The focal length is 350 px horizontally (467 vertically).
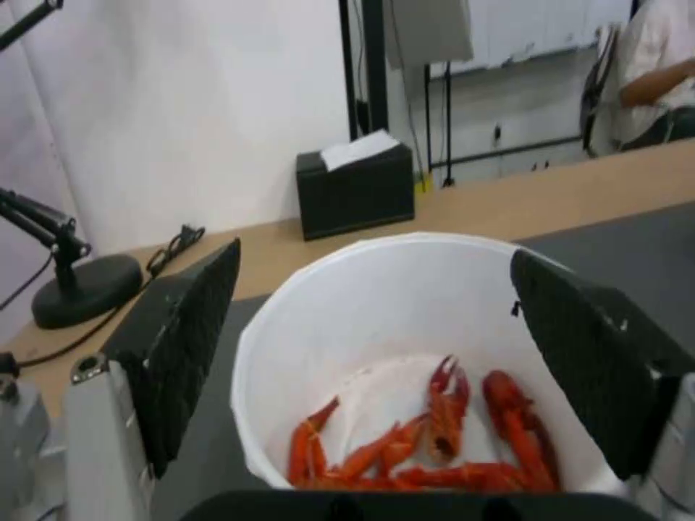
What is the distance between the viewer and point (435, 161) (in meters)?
3.012

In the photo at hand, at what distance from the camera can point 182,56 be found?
0.636m

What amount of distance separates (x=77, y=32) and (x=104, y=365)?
2.439 feet

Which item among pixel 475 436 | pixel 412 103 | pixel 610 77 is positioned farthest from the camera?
pixel 412 103

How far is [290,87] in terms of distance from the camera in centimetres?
67.5

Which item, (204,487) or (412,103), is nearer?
(204,487)

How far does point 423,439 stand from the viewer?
0.245 m

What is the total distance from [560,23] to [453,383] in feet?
10.829

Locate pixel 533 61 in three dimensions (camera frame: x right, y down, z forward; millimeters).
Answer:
(1510, -1221, 2829)

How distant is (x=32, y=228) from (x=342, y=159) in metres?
0.472

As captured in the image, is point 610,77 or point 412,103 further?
point 412,103

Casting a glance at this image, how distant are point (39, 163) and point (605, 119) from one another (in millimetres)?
2366

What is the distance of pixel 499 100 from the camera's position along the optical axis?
9.846 ft

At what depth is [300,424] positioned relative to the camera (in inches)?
10.02

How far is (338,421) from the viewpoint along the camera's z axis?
27.3 centimetres

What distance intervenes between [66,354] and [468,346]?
0.492 m

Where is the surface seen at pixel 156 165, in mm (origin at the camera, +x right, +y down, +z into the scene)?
(-373, -143, 683)

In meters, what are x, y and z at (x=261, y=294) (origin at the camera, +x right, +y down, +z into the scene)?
(-0.120, 0.034, 0.498)

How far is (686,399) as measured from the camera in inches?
2.62

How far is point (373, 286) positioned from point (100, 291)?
44.5 centimetres

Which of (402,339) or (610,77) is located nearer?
(402,339)

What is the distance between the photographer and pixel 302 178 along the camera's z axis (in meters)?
0.587

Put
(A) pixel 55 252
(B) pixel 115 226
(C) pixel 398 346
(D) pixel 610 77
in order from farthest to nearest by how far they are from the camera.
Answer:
(D) pixel 610 77 → (B) pixel 115 226 → (A) pixel 55 252 → (C) pixel 398 346
